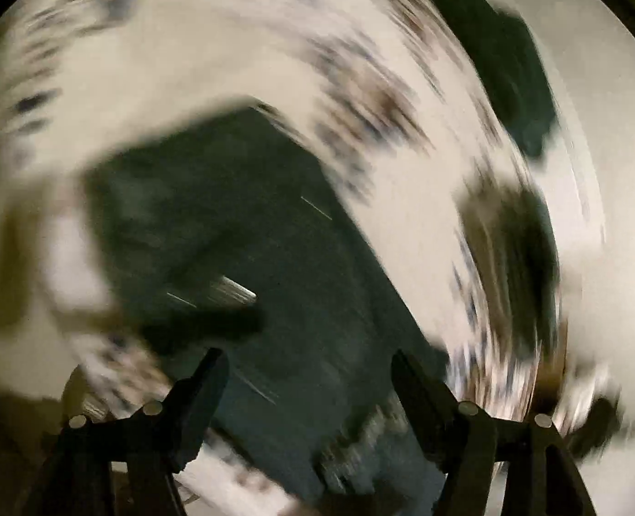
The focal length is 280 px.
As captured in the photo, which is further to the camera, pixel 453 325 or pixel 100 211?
pixel 453 325

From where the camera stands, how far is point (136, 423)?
0.059 meters

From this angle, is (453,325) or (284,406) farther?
(453,325)

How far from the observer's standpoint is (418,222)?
0.309 metres

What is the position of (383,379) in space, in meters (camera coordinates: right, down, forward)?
(0.065, 0.115, 0.246)

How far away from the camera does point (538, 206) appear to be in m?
0.372

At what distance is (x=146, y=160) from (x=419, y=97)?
0.403 m

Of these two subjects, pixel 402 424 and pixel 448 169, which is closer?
pixel 402 424

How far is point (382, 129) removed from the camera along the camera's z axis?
0.290 meters

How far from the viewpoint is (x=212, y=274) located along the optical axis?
171 mm

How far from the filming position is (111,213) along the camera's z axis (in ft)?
0.461

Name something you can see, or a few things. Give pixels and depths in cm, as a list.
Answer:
- pants (260, 263): 19.1 cm

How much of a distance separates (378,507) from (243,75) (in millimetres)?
471

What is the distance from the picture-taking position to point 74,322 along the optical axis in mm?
121

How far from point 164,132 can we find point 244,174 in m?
0.069

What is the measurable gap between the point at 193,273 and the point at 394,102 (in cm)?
31.9

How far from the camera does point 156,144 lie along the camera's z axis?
161mm

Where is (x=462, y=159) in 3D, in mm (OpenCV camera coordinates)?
(267, -183, 444)
